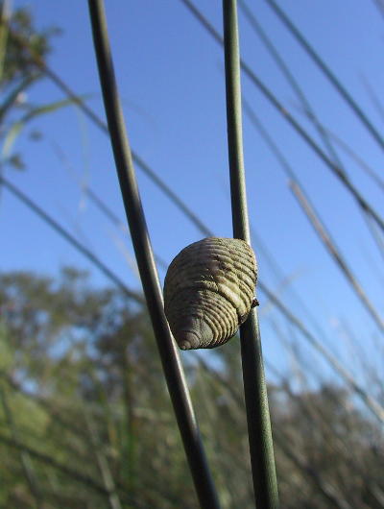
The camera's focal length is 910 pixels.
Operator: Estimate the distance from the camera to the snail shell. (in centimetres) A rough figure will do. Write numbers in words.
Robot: fourteen centimetres
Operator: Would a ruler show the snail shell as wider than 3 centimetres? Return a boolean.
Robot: false
